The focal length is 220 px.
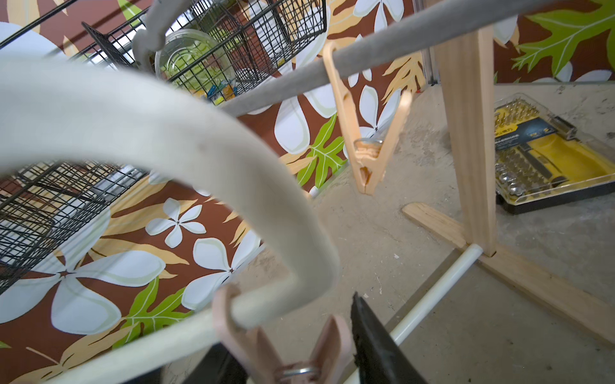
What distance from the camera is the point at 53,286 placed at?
0.351 m

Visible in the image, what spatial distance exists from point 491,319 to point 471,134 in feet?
0.655

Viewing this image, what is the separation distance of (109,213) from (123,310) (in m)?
0.196

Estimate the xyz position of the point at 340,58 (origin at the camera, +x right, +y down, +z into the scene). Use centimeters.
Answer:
(1.5, -5.2, 9.2)

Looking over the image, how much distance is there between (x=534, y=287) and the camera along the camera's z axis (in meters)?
0.222

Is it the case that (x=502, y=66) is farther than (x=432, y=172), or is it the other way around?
(x=502, y=66)

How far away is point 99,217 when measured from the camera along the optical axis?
0.352 m

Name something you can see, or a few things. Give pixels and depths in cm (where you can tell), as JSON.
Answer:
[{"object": "pink clip", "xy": [256, 339], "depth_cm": 6.4}, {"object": "hanger", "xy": [167, 139]}]

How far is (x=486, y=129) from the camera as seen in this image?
150 millimetres

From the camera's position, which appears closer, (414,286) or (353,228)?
(414,286)

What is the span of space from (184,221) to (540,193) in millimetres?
549

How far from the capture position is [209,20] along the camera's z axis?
31.8 cm

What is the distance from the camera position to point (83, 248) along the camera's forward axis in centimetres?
35.5

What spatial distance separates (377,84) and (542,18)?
0.978ft

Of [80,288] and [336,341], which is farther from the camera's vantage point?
[80,288]

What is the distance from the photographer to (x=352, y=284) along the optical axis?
33.0 centimetres

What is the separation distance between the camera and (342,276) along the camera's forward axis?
1.134 ft

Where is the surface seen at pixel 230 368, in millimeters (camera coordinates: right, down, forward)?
(-22, 49, 63)
